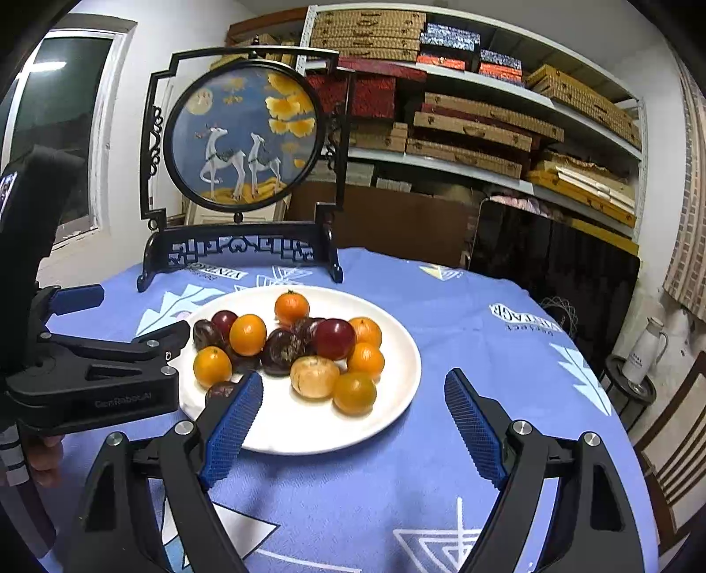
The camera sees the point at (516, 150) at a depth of 36.5 inches.
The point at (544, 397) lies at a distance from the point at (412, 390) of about 7.0 inches.
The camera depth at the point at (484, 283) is 22.4 inches.
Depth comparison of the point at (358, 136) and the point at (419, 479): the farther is the point at (358, 136).
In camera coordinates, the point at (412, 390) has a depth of 8.5 inches.
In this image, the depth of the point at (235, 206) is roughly 17.5 inches.
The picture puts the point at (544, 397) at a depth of 9.6 inches.
